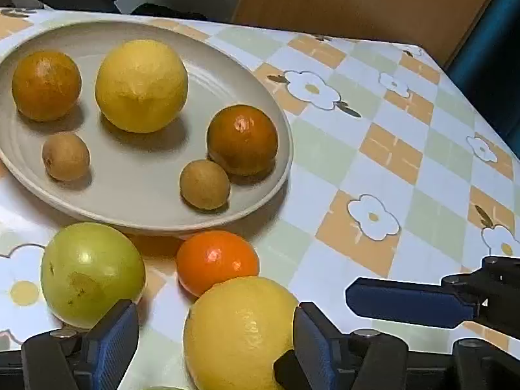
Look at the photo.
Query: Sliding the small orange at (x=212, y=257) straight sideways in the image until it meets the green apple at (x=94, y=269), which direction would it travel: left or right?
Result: left
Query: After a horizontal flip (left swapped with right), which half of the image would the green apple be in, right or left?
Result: right
